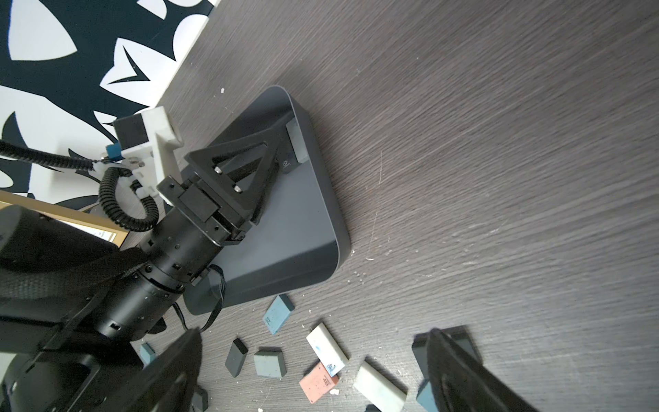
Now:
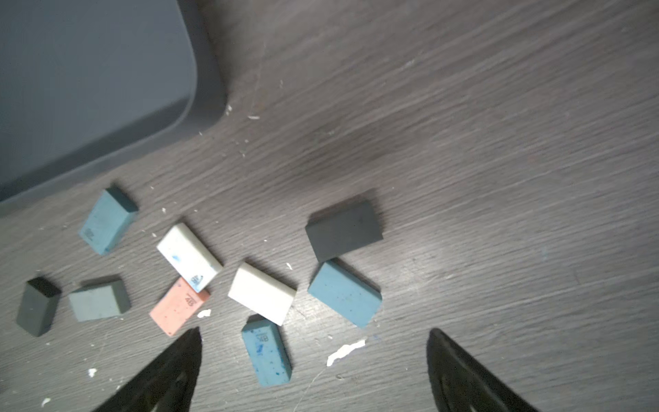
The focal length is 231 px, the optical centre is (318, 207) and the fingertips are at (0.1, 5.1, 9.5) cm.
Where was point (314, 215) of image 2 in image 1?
[419, 336]
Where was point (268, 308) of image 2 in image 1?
[383, 405]
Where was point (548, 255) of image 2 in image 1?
out of view
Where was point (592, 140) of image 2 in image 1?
out of view
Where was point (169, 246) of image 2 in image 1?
[314, 339]
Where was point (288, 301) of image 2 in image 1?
[400, 403]
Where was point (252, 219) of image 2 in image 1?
[369, 329]
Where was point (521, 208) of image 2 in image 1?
out of view
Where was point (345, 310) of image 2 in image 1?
out of view
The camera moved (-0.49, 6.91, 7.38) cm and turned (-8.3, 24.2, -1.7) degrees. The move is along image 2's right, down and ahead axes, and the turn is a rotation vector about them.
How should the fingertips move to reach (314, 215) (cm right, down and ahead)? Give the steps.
In image 1: (419, 336)
Lens distortion: small, but non-square pixels can throw off triangulation
Depth by eye ≈ 15.8 cm
Right of the camera = (x - centre x) * depth / focal length = (314 - 318) * 15.8 / 231 = -0.3 cm
Down from the camera = (y - centre y) * depth / focal length = (215 - 207) * 15.8 / 231 = 0.5 cm
From the fingertips = (right, down, depth) - fingertips = (-0.3, 0.5, 15.8) - (0.1, 5.1, 9.5) = (-0.4, -4.6, 6.3) cm
Between the fingers? no
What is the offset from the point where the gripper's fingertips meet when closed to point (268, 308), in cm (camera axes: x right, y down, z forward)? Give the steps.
In image 1: (383, 405)
Lens distortion: small, but non-square pixels can throw off triangulation
Depth by eye ≈ 16.5 cm
Right of the camera ≈ -3.6 cm
Down from the camera ≈ 6.7 cm
From the fingertips = (right, down, depth) - fingertips = (-3.6, 6.7, 16.5) - (0.1, 5.1, 9.5) = (-3.7, 1.6, 7.0) cm
Between the fingers? no
